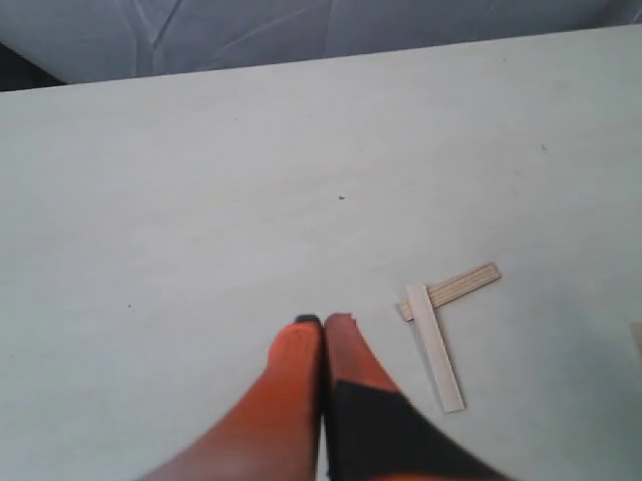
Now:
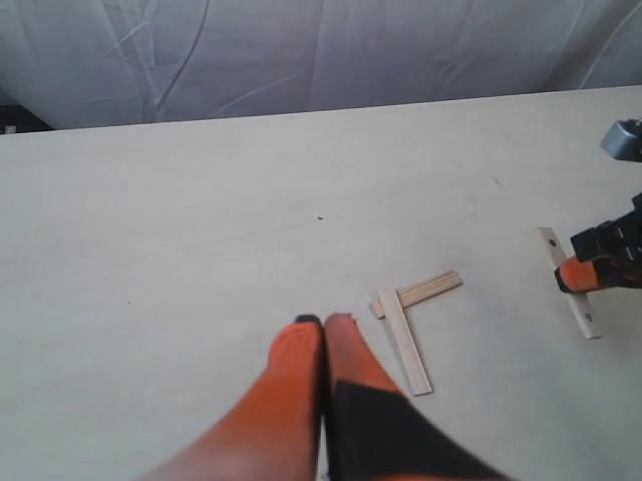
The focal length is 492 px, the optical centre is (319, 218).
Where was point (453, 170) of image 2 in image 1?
[494, 134]
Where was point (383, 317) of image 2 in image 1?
[412, 319]
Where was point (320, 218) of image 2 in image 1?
[341, 198]
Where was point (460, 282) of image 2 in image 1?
[499, 275]
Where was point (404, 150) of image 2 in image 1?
[438, 109]
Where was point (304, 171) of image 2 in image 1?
[323, 138]
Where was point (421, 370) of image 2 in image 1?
[453, 384]
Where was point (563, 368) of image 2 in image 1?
[607, 377]
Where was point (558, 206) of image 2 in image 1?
[610, 179]
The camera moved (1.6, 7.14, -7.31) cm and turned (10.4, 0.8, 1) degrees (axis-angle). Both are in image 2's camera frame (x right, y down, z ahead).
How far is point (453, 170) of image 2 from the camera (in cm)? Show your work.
Same point in image 1: (494, 134)
Lens distortion: small
With the camera's turn undone = (494, 134) rotated by (-10.4, -0.8, -1) degrees = (483, 221)
Parallax in y = 221 − 170 = 51 px
Pixels from centre = 221 − 218 = 3 px
Depth = (focal length × move down − pixels from centre × move ahead) / parallax = (492 × 7.14 − 3 × (-7.31)) / 51 = (3512.88 − (-21.93)) / 51 = 3534.81 / 51 = 69.3 cm
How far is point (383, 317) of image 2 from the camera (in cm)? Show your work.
Same point in image 1: (412, 319)
Lens distortion: small
With the camera's turn undone = (412, 319) rotated by (-10.4, -0.8, -1) degrees = (413, 415)
Parallax in y = 415 − 317 = 98 px
Pixels from centre = 415 − 218 = 197 px
Depth = (focal length × move down − pixels from centre × move ahead) / parallax = (492 × 7.14 − 197 × (-7.31)) / 98 = (3512.88 − (-1440.07)) / 98 = 4952.95 / 98 = 50.5 cm
